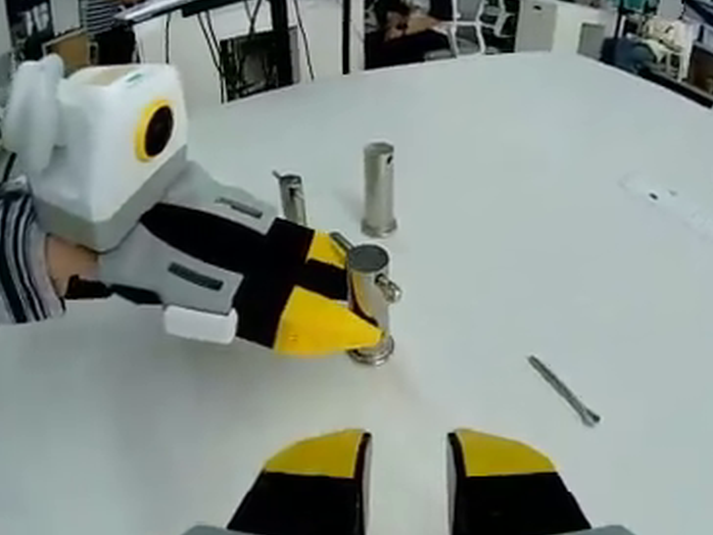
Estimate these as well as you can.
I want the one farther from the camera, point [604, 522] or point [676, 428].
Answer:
That would be point [676, 428].
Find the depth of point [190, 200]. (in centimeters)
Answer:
Roughly 19.8 centimetres from the viewpoint.
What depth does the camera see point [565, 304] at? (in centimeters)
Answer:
Estimated at 23.6 centimetres.
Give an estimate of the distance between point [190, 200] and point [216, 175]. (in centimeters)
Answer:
Roughly 19.3 centimetres in a straight line.
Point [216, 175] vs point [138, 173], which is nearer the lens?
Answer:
Point [138, 173] is in front.
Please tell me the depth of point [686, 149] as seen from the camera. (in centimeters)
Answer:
Depth: 42.6 centimetres.
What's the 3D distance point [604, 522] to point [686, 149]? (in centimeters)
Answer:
approx 53.3 centimetres
